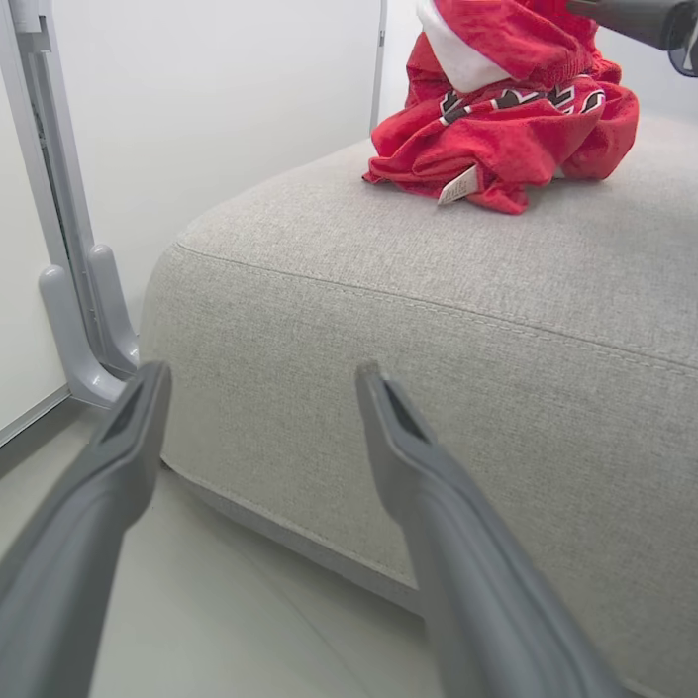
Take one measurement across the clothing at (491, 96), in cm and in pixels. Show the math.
Real span ≈ 17.1 cm
Edge pixels: (410, 80), (635, 127)
Span in the image = √((635 - 410)² + (127 - 80)²) = 230 px
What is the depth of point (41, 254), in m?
0.578
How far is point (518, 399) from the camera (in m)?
0.267
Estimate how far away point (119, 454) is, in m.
0.082
